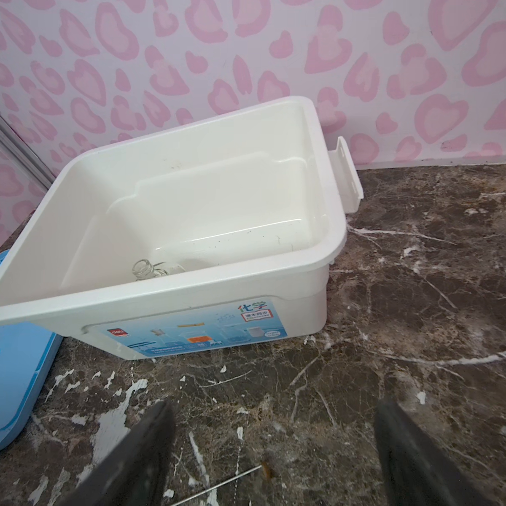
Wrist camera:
So if I just push forward from here, do I pass within 0.05 m of the blue sticker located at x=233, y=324? (Y/N) N
How far in the gripper's pointing direction does the white storage box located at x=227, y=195 lie beyond the fingertips? I'd say 0.352 m.
how far do I still have to push forward to be even with the blue sticker 0.171 m along the approach axis.
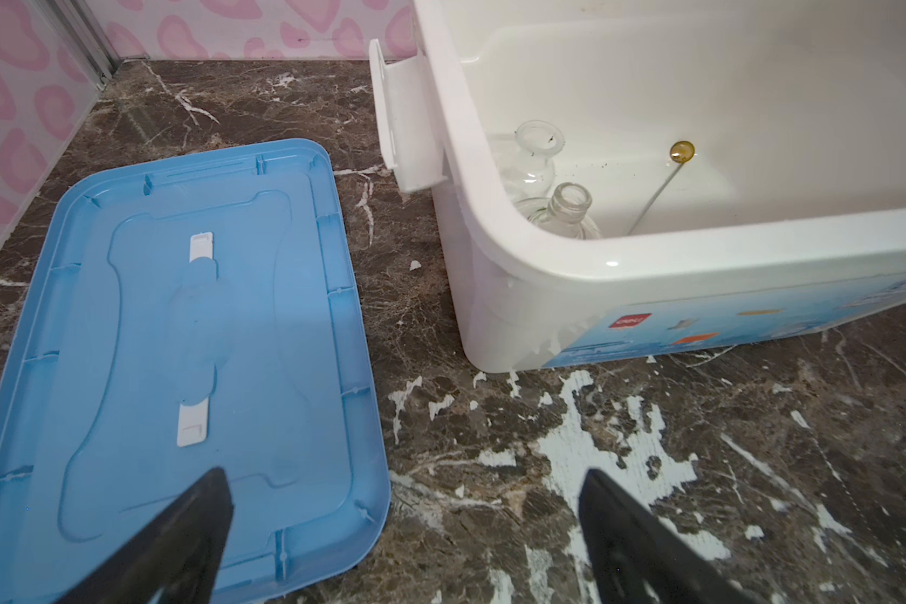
How far in the gripper's pointing direction does the white storage box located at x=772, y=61 lie beyond the fingertips? I'd say 0.291 m.
how far do I still have to push forward to be even with the thin metal rod 0.288 m along the approach axis.
